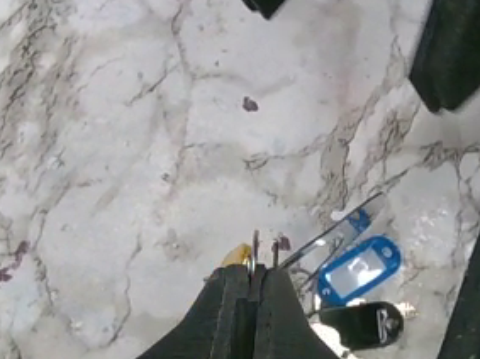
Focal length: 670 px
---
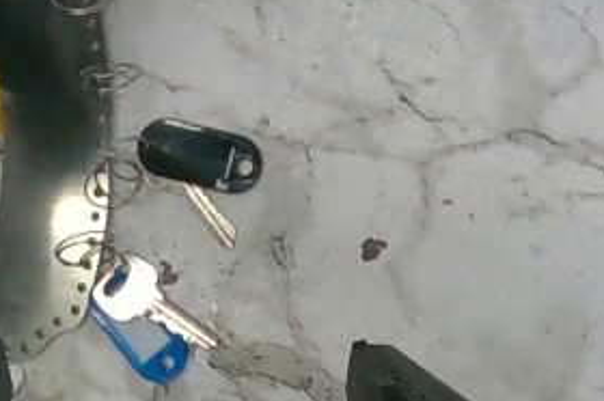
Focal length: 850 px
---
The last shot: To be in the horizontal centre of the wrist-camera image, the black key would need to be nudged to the right.
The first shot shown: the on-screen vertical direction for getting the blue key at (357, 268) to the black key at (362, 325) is down
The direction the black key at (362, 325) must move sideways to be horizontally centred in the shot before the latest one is left.
